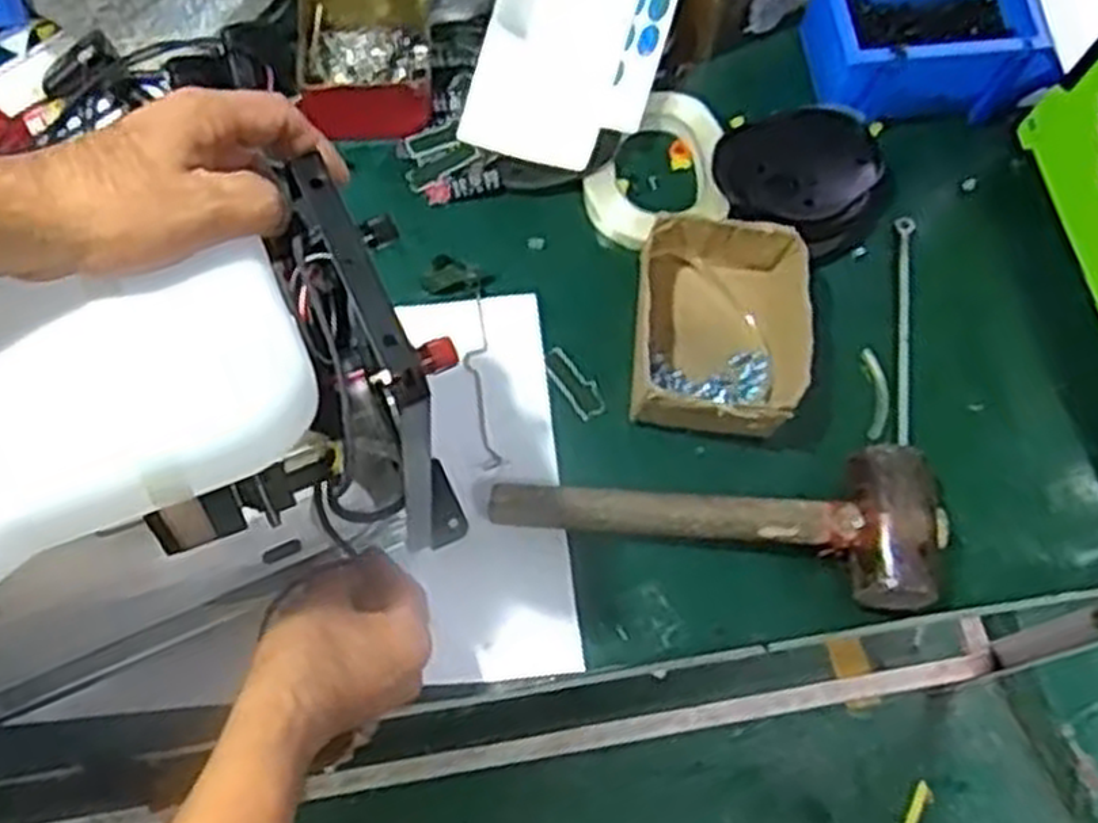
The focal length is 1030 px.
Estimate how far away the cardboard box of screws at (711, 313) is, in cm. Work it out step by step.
Edge pixels: (728, 218), (727, 436)
Physical span ~ 14.7 cm
Apparent span = sqrt((728 - 727)**2 + (436 - 218)**2) = 218 px
Distance from the camera = focal length * physical span / apparent span = 1030 * 14.7 / 218 = 69.5 cm
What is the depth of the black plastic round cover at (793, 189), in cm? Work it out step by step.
Edge pixels: (717, 182), (889, 183)
Physical span ~ 12.2 cm
Apparent span = sqrt((889 - 717)**2 + (183 - 182)**2) = 172 px
Distance from the camera = focal length * physical span / apparent span = 1030 * 12.2 / 172 = 73.1 cm
